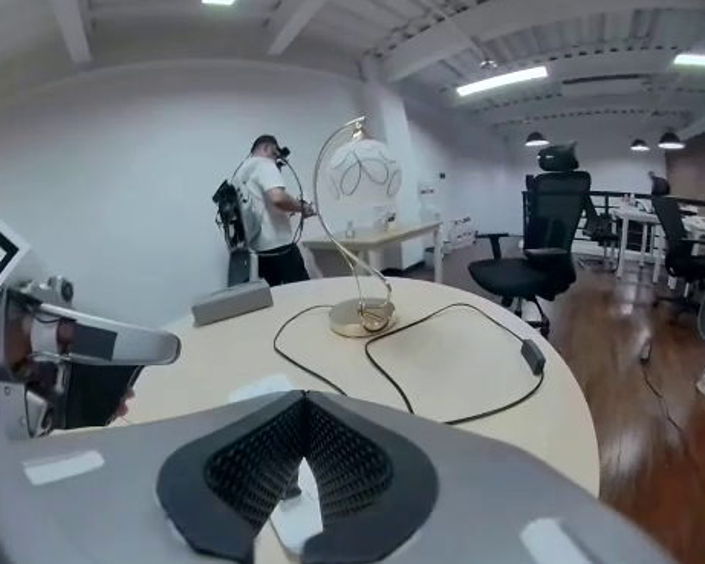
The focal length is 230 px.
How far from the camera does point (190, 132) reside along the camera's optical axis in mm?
1352

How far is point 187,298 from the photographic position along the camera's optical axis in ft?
4.879

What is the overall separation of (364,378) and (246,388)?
0.181 meters

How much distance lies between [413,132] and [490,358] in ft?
12.314

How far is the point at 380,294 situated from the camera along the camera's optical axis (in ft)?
2.046

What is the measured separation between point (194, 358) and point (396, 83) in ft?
12.154

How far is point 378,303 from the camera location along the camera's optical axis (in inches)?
19.77

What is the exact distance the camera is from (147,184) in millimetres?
1209

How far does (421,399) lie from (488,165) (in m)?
5.761

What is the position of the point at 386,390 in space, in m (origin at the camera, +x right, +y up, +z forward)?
(0.048, -0.146, 0.297)

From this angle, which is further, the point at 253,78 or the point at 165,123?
the point at 253,78

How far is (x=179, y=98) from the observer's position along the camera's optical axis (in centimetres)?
123.7

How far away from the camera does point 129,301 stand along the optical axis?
1202mm

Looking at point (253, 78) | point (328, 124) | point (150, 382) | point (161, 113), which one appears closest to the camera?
point (150, 382)

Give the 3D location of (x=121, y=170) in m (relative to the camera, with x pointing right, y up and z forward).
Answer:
(-1.615, 0.838, 1.065)

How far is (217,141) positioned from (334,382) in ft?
6.730

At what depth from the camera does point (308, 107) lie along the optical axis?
2005 millimetres

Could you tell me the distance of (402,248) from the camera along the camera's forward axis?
2905mm

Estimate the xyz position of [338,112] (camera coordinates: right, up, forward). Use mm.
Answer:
(-92, 1880, 2243)

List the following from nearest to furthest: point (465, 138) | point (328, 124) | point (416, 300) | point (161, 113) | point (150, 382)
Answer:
point (150, 382)
point (416, 300)
point (161, 113)
point (328, 124)
point (465, 138)

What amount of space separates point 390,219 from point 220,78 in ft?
6.389

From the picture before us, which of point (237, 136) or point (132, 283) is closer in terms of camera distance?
point (132, 283)

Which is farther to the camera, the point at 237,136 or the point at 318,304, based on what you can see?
the point at 237,136
